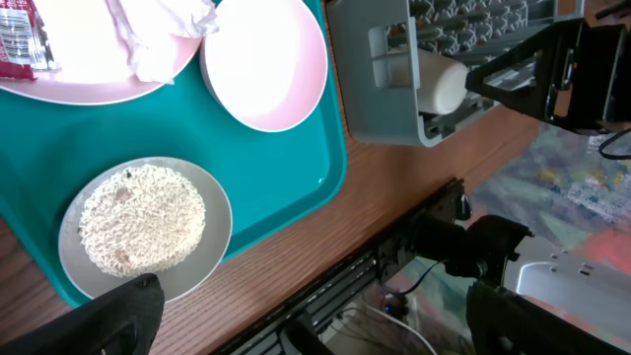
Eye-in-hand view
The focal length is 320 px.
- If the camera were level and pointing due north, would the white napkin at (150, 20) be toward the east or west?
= west
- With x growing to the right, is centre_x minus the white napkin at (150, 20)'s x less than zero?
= no
